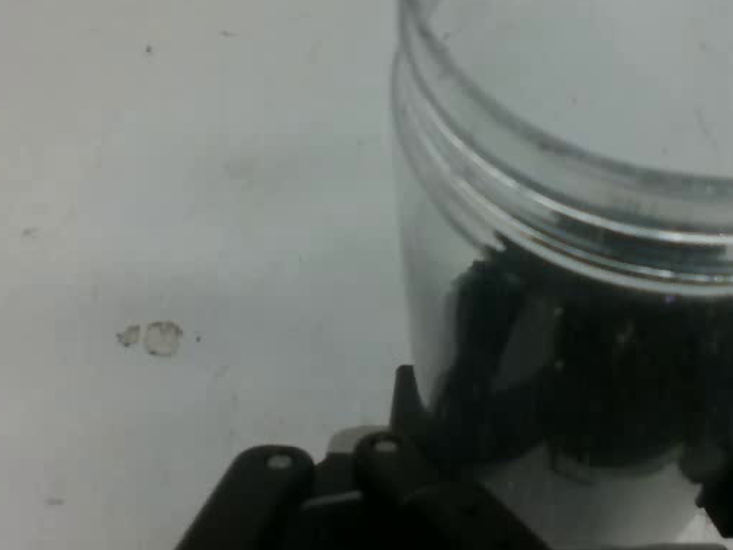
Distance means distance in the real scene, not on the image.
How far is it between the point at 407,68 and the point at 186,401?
139 mm

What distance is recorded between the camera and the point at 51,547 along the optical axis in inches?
9.92

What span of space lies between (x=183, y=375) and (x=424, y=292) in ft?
0.26

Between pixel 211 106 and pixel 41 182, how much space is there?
0.07 meters

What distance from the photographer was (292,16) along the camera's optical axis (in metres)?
0.34

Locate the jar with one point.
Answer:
[623,264]

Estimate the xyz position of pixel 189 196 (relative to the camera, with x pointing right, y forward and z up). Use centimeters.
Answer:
(-6.1, 30.6, 2.7)

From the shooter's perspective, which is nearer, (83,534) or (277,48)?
(83,534)

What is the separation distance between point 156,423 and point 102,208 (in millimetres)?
84

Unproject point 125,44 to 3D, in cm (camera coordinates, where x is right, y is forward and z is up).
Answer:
(-9.4, 34.7, 9.0)

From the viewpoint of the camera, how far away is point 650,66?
0.29 metres

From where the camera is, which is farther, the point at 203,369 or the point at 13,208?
the point at 13,208

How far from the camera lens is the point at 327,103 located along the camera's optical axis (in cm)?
32.0

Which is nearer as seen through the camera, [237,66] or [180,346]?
[180,346]

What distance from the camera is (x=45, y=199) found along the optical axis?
1.026 feet

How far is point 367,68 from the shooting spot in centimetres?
32.6

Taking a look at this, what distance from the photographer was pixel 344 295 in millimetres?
280

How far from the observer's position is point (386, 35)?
0.33 meters
